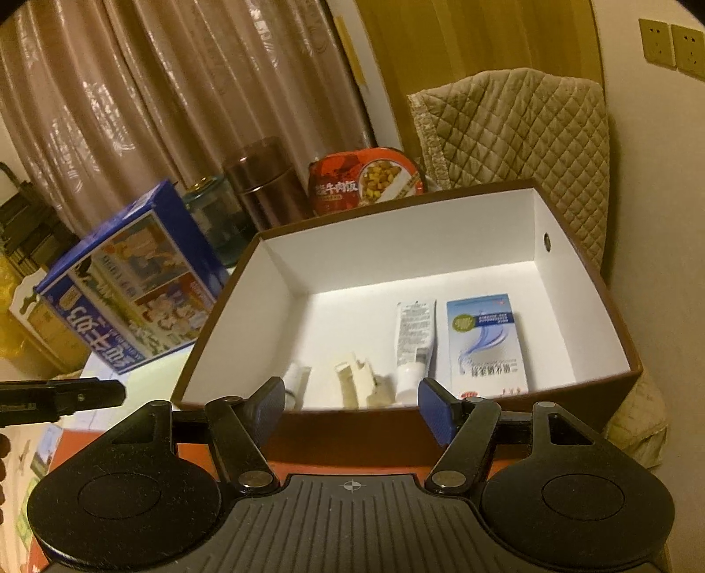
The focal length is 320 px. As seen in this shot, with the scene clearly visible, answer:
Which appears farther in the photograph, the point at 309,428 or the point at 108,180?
the point at 108,180

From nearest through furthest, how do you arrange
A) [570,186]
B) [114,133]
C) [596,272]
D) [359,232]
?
[596,272]
[359,232]
[570,186]
[114,133]

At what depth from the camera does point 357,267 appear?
42.1 cm

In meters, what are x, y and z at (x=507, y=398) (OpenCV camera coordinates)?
(0.081, 0.048, 0.153)

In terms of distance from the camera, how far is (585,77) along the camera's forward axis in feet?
1.42

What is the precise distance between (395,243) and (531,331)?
185 mm

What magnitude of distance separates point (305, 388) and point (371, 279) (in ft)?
0.54

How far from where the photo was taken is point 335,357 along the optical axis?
0.38 meters

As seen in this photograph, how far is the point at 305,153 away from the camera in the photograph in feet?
4.29

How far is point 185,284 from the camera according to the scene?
1.344ft

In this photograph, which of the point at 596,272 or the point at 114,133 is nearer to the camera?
the point at 596,272

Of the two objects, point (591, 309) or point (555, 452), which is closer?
point (555, 452)

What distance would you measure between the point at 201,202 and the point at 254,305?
277mm

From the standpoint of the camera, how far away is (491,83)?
43.8 centimetres

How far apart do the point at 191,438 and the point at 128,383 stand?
522 mm

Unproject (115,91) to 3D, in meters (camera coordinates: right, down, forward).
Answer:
(-1.089, -0.986, 0.991)

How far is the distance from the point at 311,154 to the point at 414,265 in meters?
1.10

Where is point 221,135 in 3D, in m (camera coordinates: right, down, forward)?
(-0.575, -0.753, 1.255)

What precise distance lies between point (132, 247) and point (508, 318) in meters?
0.44

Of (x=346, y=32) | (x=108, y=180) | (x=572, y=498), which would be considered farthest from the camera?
(x=108, y=180)

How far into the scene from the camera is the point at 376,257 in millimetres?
404

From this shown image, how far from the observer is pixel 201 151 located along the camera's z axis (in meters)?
1.26

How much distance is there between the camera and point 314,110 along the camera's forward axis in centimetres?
120.3
